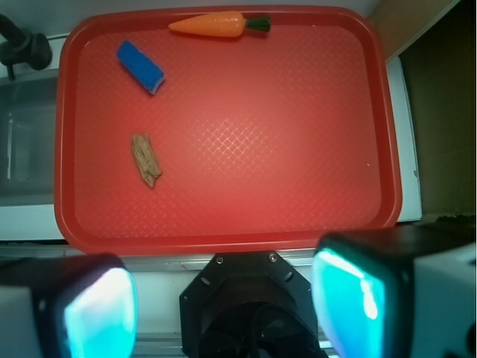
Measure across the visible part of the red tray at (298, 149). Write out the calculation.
Real span ~ 40.9 cm
Endpoints: (56, 134), (394, 125)
Span in pixels = sqrt((394 - 56)**2 + (134 - 125)**2) = 338 px
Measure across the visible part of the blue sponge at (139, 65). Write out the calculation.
Real span ~ 2.9 cm
Endpoints: (131, 74), (148, 58)
Span in pixels = sqrt((148 - 131)**2 + (74 - 58)**2) = 23 px
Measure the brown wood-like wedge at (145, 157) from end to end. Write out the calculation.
Real span ~ 6.0 cm
Endpoints: (136, 134), (154, 180)
Span in pixels = sqrt((154 - 136)**2 + (180 - 134)**2) = 49 px
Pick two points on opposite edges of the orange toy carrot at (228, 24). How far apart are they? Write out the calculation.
Real span ~ 12.6 cm
Endpoints: (170, 24), (270, 24)
Span in pixels = 270 - 170 = 100 px
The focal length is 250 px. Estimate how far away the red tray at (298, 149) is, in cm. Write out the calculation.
Depth = focal length * real span / span in pixels = 250 * 40.9 / 338 = 30.3 cm
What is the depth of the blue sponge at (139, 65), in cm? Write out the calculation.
Depth = focal length * real span / span in pixels = 250 * 2.9 / 23 = 31.5 cm
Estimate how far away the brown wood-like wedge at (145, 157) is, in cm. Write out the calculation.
Depth = focal length * real span / span in pixels = 250 * 6.0 / 49 = 30.6 cm
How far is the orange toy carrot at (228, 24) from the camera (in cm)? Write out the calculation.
Depth = focal length * real span / span in pixels = 250 * 12.6 / 100 = 31.5 cm
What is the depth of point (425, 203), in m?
0.293
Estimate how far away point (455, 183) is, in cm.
25.2
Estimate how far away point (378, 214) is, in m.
0.292
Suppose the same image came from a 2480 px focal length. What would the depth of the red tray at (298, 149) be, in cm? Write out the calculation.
Depth = focal length * real span / span in pixels = 2480 * 40.9 / 338 = 300.1 cm
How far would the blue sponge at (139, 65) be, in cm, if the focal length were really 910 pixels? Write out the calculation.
Depth = focal length * real span / span in pixels = 910 * 2.9 / 23 = 114.7 cm
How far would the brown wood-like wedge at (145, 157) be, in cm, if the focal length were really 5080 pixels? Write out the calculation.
Depth = focal length * real span / span in pixels = 5080 * 6.0 / 49 = 622.0 cm
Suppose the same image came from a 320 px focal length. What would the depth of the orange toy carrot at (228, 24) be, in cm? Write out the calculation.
Depth = focal length * real span / span in pixels = 320 * 12.6 / 100 = 40.3 cm
